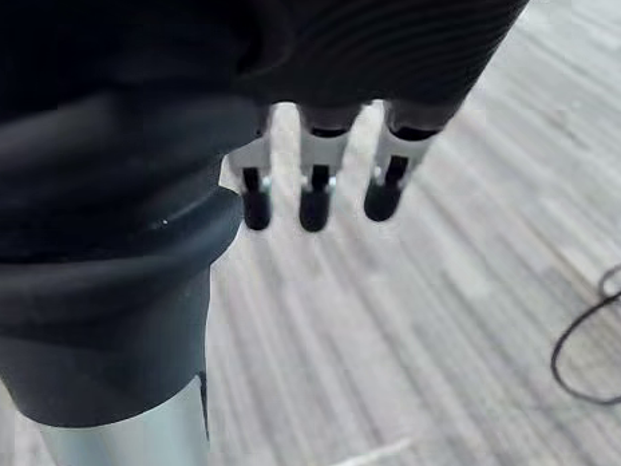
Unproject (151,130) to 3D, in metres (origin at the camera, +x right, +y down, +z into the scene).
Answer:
(-0.018, -0.012, 0.047)

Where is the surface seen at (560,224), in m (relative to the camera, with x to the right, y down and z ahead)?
(0.402, -0.013, 0.667)

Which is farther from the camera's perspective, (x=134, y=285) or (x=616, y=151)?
(x=616, y=151)

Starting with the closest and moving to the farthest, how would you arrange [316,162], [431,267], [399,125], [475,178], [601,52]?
[399,125] < [316,162] < [431,267] < [475,178] < [601,52]

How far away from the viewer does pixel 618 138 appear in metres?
0.766

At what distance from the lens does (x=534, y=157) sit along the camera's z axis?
770mm

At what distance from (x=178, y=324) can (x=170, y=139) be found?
33 millimetres

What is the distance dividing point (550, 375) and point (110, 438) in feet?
1.920

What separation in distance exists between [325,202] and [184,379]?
101 millimetres

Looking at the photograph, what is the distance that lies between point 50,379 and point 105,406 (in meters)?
0.010

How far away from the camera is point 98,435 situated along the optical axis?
6.8 centimetres

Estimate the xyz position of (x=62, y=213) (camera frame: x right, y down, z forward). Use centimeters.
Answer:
(-2.9, -0.2, 4.7)

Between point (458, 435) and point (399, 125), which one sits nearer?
point (399, 125)

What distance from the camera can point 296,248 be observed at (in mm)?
719

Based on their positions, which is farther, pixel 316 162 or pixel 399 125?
pixel 316 162

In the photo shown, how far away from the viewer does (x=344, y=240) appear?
2.342ft

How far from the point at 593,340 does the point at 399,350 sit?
0.835 feet

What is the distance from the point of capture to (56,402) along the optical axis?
0.207ft

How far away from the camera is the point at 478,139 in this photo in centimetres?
82.2

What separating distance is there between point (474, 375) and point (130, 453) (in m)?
0.542

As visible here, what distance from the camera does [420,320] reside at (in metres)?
0.590

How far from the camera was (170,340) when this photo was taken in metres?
0.068

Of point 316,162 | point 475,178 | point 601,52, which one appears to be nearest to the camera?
point 316,162
